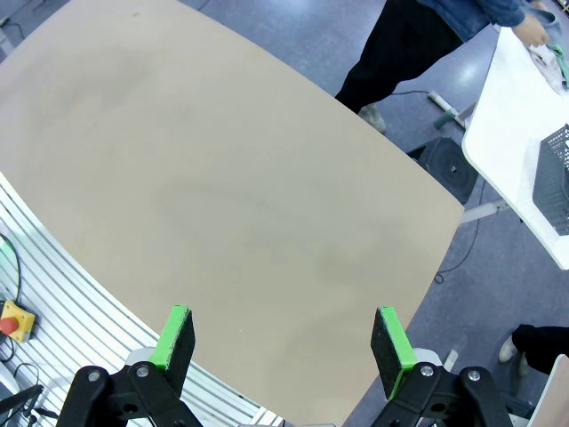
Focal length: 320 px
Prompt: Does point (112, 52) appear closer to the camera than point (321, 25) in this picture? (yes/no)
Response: Yes.

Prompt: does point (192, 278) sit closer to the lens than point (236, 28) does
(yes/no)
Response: Yes.

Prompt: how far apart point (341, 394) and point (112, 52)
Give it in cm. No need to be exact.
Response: Approx. 89 cm.

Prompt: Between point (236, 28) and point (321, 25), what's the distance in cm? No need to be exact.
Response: Approx. 56 cm.

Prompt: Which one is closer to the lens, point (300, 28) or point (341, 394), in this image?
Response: Point (341, 394).

